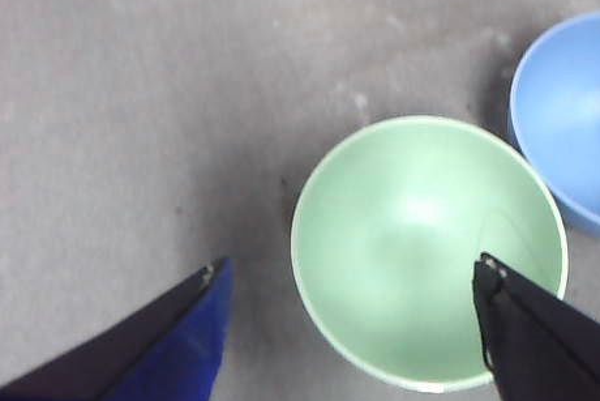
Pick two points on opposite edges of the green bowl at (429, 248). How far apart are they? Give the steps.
Real span ≈ 15.3 cm
Edge pixels: (337, 352), (511, 147)
Span in the image = √((511 - 337)² + (352 - 147)²) = 269 px
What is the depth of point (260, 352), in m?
0.376
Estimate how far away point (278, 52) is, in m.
0.473
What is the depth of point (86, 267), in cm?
39.8
